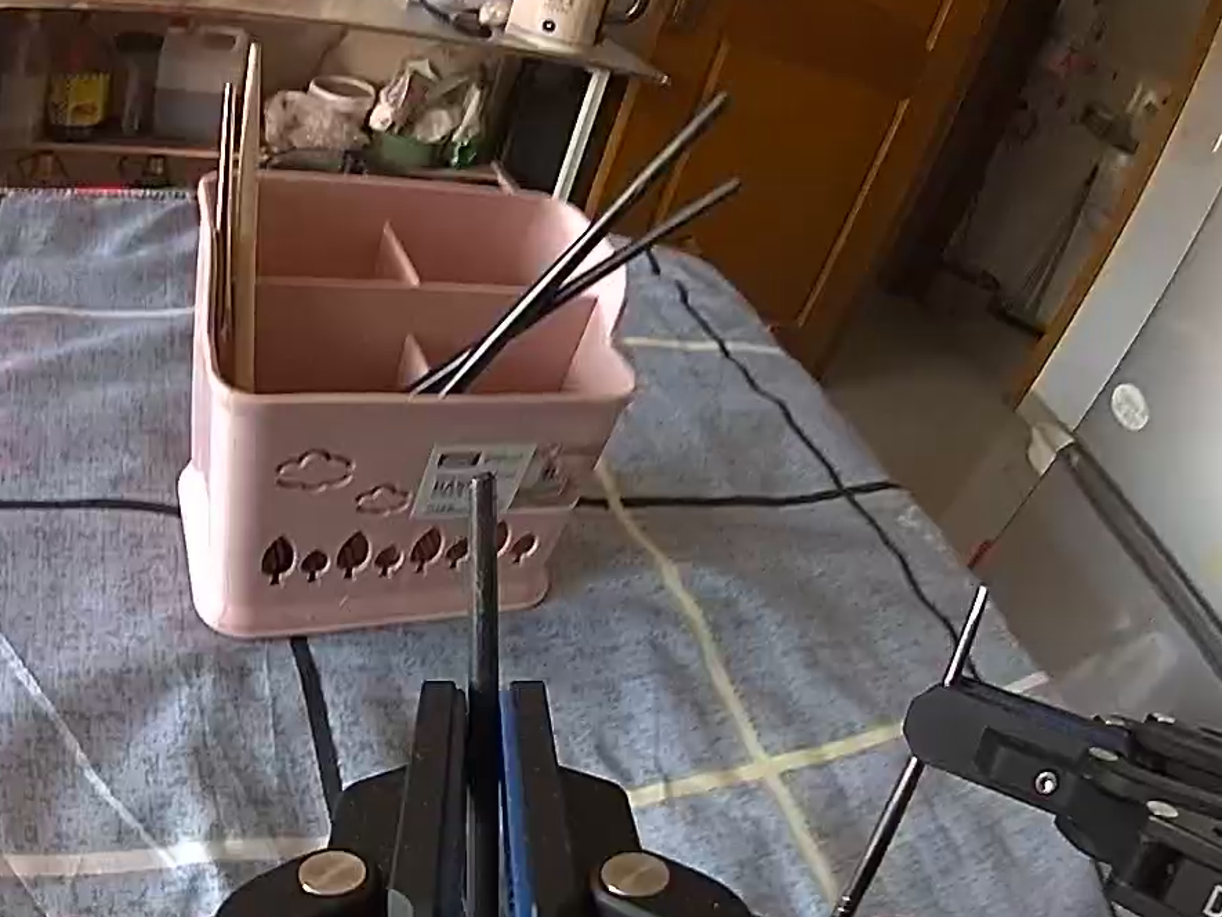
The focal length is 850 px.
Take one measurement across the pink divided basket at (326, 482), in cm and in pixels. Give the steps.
Physical size ≈ 17.1 cm
Edge pixels: (395, 621), (423, 181)
Size in the image = √((423 - 395)² + (621 - 181)²) = 441 px
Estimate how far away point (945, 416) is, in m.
2.359
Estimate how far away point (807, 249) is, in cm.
176.2
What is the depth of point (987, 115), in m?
2.608
